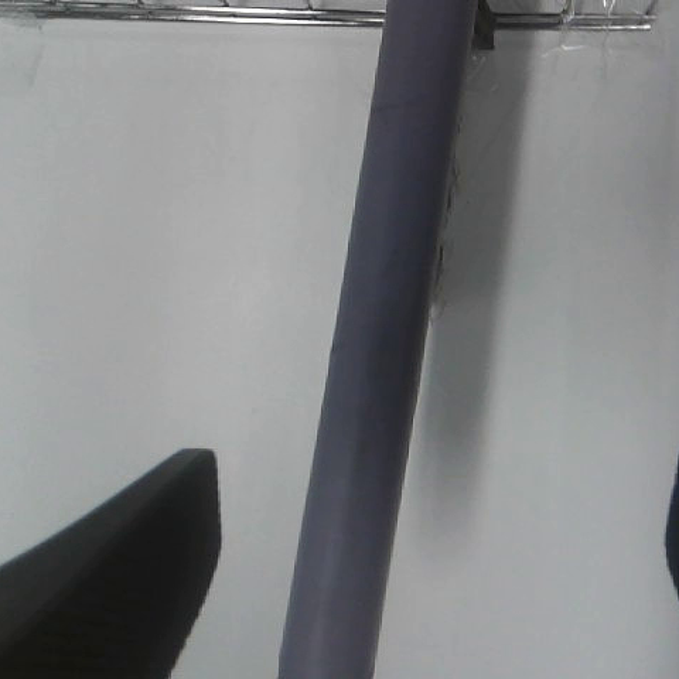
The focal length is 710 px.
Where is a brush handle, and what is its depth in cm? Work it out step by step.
Pixel: (392, 255)
Edges: (334, 332), (422, 346)
Span in the image = √((422 − 334)² + (346 − 332)²) = 89 px
True span ≈ 2.6 cm
Depth = focal length × true span / span in the image = 710 × 2.6 / 89 = 20.7 cm
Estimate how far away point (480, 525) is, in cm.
33.5
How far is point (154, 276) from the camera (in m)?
0.326
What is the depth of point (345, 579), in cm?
20.0
